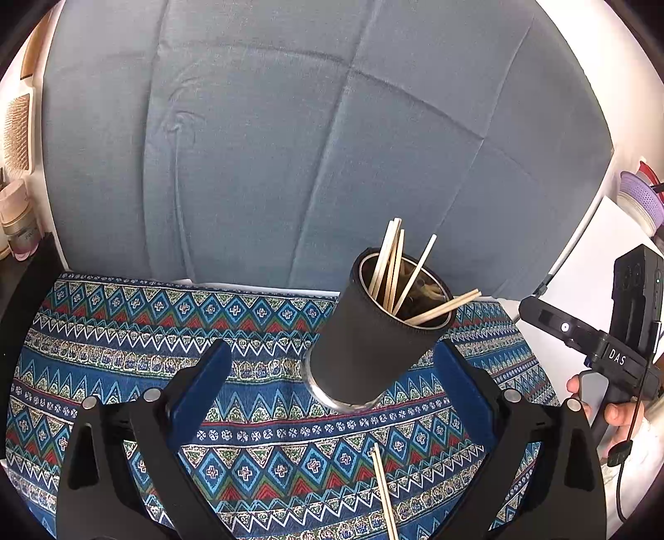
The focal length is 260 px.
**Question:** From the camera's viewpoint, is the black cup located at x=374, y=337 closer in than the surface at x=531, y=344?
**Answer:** Yep

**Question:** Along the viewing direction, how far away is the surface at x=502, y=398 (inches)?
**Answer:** The camera is 2.5 in from the surface at x=502, y=398.

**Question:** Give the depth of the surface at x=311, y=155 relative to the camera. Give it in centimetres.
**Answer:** Estimated at 25.4 cm.

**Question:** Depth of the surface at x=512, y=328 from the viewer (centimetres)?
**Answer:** It's roughly 53.9 cm from the lens.

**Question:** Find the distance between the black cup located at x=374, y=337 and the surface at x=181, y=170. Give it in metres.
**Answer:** Close to 0.257 m.

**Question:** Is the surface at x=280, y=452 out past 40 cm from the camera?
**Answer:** Nope

